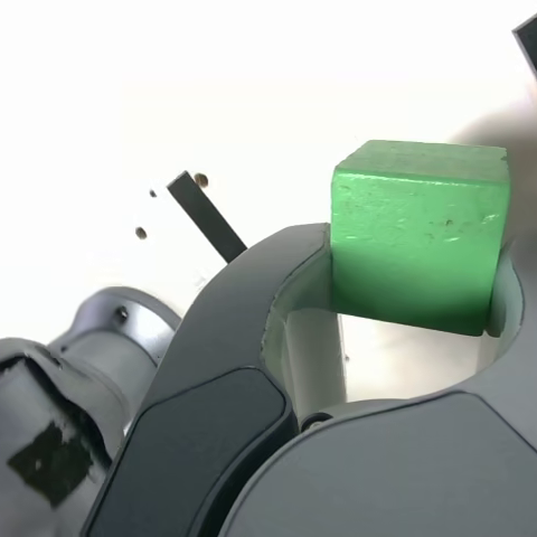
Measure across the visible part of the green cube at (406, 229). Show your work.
Real size ≈ 3.8 cm
Edges: (331, 218), (500, 244)
Size in the image = √((500 − 331)² + (244 − 218)²) = 171 px
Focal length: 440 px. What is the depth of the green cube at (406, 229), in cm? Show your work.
Distance = focal length × real size ÷ size in the image = 440 × 3.8 ÷ 171 = 9.8 cm
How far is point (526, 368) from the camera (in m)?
0.065
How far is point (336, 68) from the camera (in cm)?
19.9
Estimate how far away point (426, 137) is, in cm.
20.1
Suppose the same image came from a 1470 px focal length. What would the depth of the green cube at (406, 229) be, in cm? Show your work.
Distance = focal length × real size ÷ size in the image = 1470 × 3.8 ÷ 171 = 32.7 cm
